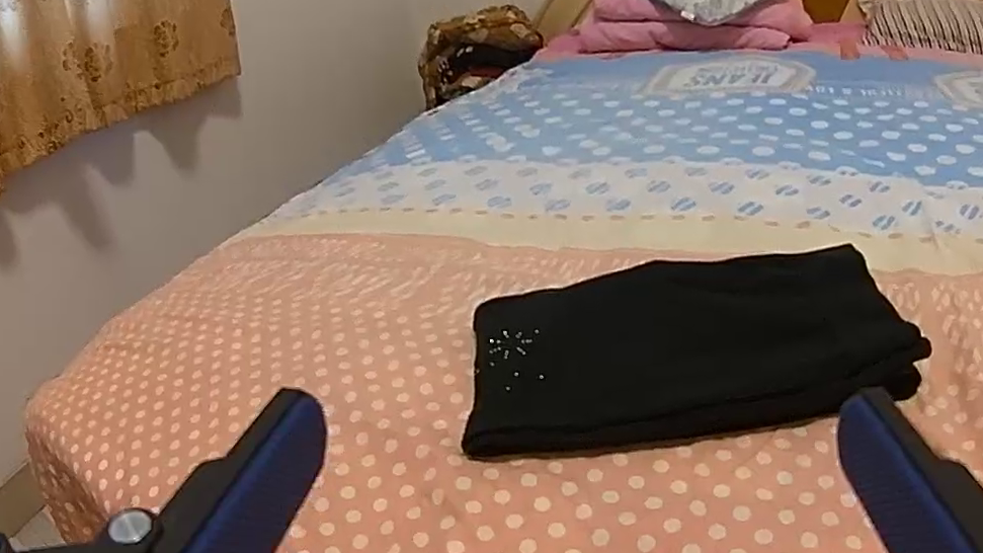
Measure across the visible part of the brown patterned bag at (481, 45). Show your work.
Physical span: about 38.2 cm
Edges: (418, 71), (533, 24)
Span in the image = sqrt((533 - 418)^2 + (71 - 24)^2) = 124 px
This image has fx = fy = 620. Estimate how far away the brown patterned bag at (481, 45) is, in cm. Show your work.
Depth = focal length * physical span / span in the image = 620 * 38.2 / 124 = 191.0 cm
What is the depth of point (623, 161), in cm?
79.1
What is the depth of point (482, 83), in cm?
179.3
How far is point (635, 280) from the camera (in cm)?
45.9
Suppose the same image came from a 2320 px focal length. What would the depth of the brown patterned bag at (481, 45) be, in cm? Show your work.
Depth = focal length * physical span / span in the image = 2320 * 38.2 / 124 = 714.7 cm
